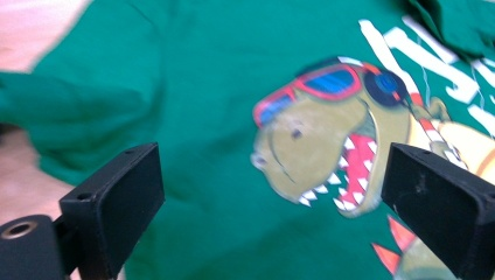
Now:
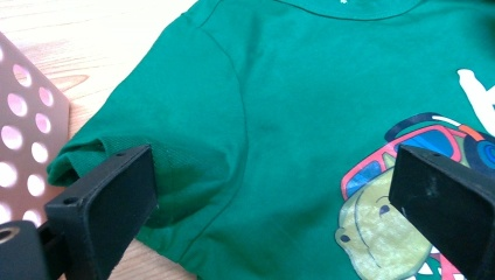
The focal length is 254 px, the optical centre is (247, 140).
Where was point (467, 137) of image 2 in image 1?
[368, 72]
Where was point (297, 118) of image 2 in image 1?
[213, 65]
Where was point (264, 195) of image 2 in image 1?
[181, 128]
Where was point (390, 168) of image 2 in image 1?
[299, 98]
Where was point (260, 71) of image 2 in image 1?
[180, 29]
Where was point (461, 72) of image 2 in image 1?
[361, 22]
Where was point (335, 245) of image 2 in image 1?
[252, 167]
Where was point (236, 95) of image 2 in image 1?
[154, 48]
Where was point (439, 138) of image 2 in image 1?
[343, 72]
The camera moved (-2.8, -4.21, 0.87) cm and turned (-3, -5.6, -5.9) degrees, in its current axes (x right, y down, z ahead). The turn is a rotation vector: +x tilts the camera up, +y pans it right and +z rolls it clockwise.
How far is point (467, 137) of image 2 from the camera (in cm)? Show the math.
Match in image 1: (368, 72)
Lens distortion: small
With the camera's turn undone = (368, 72) rotated by (3, 5.6, 5.9) degrees = (410, 68)
Disparity in y = 68 - 137 = -69 px
Pixels from centre = 68 - 140 = -72 px
Depth = (focal length · move down - pixels from centre · move ahead) / disparity = (254 · (-4.21) - (-72) · 0.87) / (-69) = (-1069.34 - (-62.64)) / (-69) = -1006.7 / (-69) = 14.6 cm
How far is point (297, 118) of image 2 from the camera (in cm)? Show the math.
Match in image 1: (213, 65)
Lens distortion: small
With the camera's turn undone = (213, 65) rotated by (3, 5.6, 5.9) degrees = (246, 49)
Disparity in y = 49 - 118 = -69 px
Pixels from centre = 49 - 140 = -91 px
Depth = (focal length · move down - pixels from centre · move ahead) / disparity = (254 · (-4.21) - (-91) · 0.87) / (-69) = (-1069.34 - (-79.17)) / (-69) = -990.17 / (-69) = 14.4 cm
